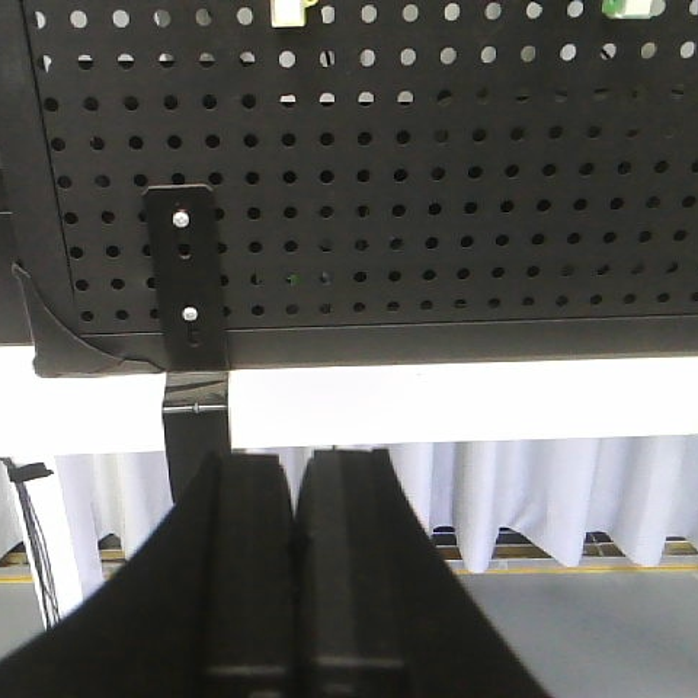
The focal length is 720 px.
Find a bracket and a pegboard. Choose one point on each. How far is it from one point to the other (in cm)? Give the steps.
Bracket: at (181, 211), depth ≈ 31.7 cm
Pegboard: at (416, 163), depth ≈ 31.7 cm
Offset in the image plane ≈ 10.6 cm
Depth offset = 31.7 - 31.7 = 0.0 cm
Straight-line distance = √(offset in the image plane² + depth offset²) = √(10.6² + 0.0²) = 10.6 cm
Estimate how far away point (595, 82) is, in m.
0.30
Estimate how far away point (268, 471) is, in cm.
10.6
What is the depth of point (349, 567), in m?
0.08
